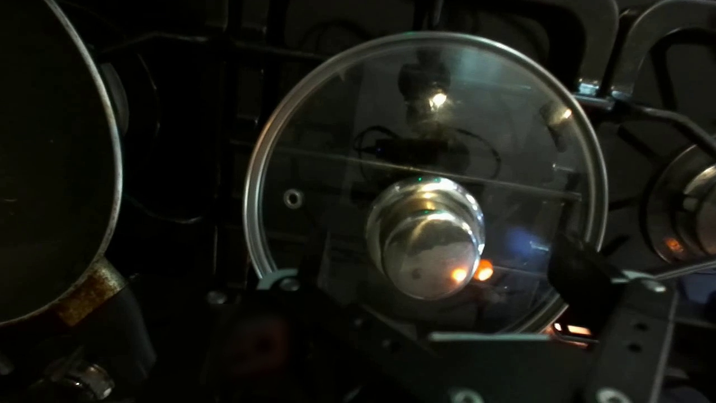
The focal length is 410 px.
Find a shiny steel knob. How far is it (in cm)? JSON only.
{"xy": [426, 220], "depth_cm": 17.6}
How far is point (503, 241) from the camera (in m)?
0.232
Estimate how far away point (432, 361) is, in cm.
7.7
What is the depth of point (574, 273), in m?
0.142
